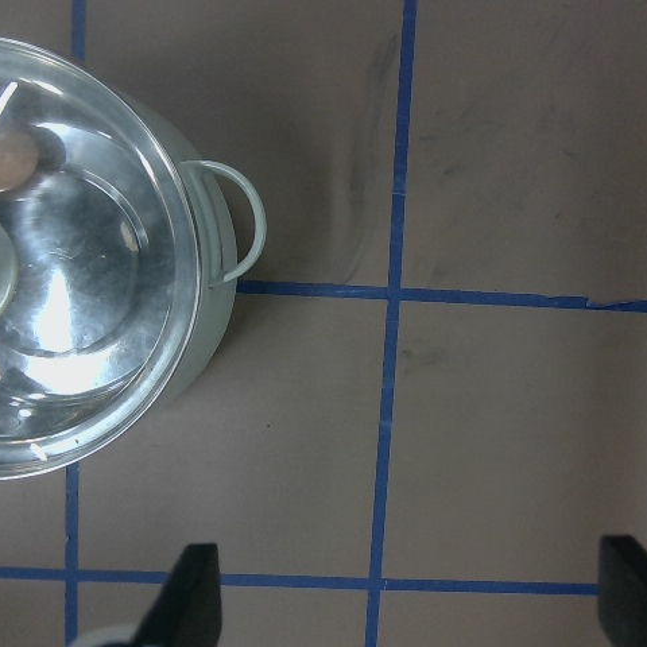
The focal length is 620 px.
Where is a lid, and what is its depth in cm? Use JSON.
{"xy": [62, 252], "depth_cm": 43.3}
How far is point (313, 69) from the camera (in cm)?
46.3
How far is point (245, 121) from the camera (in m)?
0.47
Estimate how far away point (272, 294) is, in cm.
48.1
